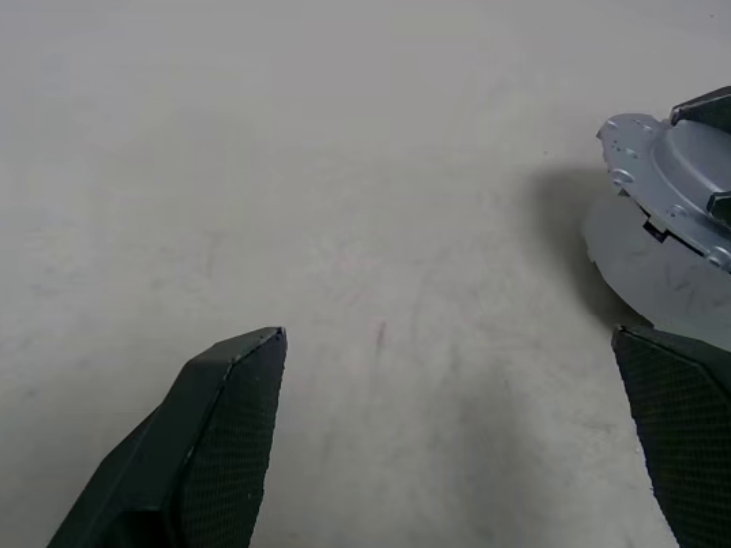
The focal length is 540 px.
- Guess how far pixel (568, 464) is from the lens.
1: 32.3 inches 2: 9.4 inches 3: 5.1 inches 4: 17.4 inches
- 3
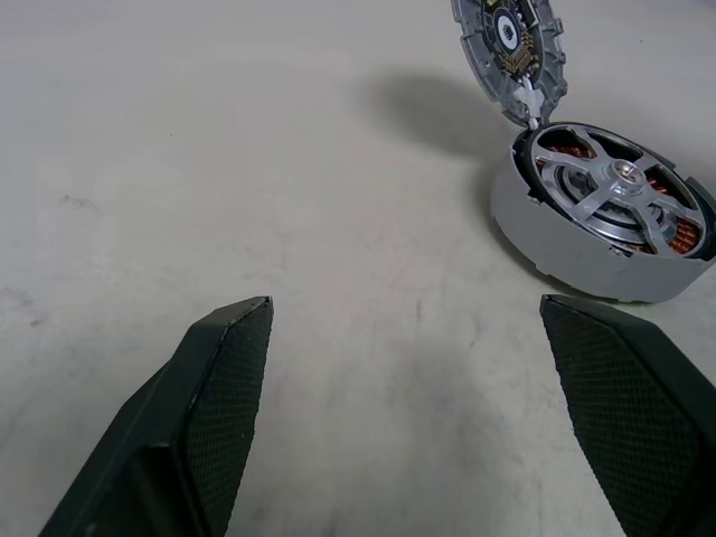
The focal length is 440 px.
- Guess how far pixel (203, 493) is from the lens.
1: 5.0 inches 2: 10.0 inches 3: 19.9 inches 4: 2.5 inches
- 4
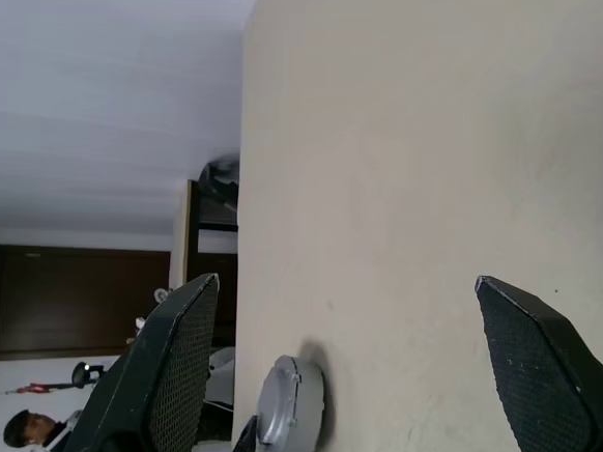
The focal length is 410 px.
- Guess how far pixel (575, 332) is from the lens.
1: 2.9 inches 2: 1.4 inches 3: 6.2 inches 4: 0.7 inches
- 1
